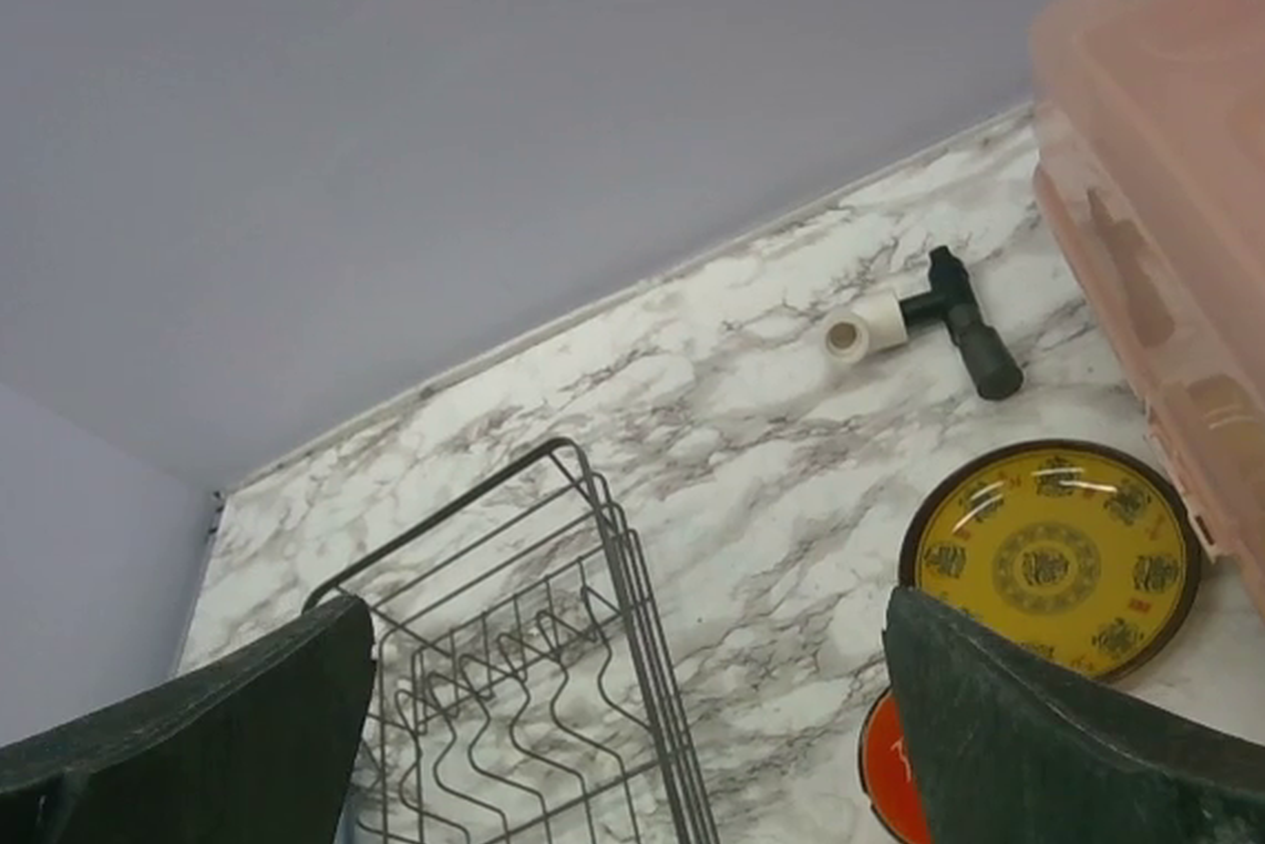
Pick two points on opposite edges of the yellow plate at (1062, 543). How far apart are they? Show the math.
Real size ≈ 14.5 cm
Edges: (945, 482), (1188, 610)
Size in the image = sqrt((1188 - 945)^2 + (610 - 482)^2) = 275 px
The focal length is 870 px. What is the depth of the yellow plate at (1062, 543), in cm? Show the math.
Distance from the camera = focal length * real size / size in the image = 870 * 14.5 / 275 = 45.9 cm
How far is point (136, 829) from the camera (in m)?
0.081
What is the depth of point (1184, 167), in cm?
30.2
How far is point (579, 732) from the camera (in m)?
0.587
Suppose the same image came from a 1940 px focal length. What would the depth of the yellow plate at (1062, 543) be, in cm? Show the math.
Distance from the camera = focal length * real size / size in the image = 1940 * 14.5 / 275 = 102.3 cm
